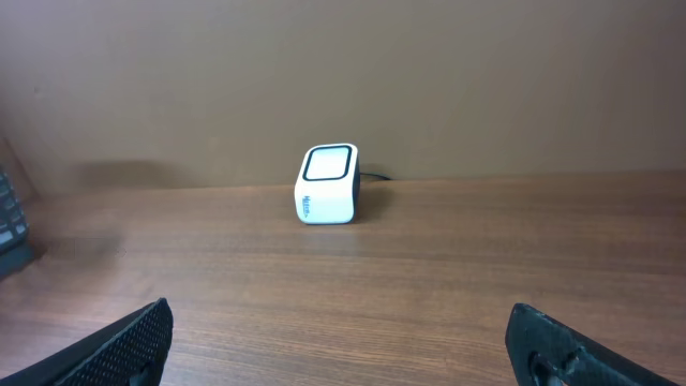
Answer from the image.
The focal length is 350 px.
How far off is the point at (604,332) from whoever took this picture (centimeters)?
29.2 centimeters
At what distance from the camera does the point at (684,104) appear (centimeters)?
48.6 centimeters
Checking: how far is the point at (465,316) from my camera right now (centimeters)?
33.1 centimeters
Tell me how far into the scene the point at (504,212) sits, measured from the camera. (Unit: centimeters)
48.8 centimeters
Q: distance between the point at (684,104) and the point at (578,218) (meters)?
0.239 meters
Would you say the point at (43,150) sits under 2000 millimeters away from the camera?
yes
